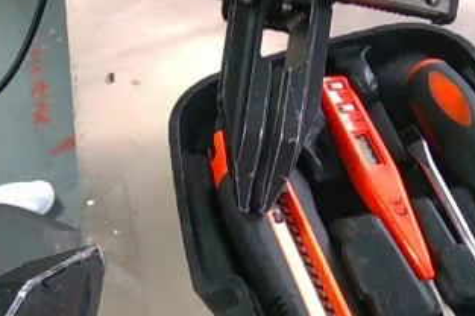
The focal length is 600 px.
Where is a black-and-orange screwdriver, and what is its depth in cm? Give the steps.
Pixel: (368, 160)
Edges: (374, 212), (408, 195)
Span in pixels = √((408 - 374)² + (212 - 195)²) = 38 px
True span ≈ 1.4 cm
Distance = focal length · true span / span in pixels = 600 · 1.4 / 38 = 22.1 cm
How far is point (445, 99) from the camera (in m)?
0.234
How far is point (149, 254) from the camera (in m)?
0.239
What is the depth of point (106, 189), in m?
0.260
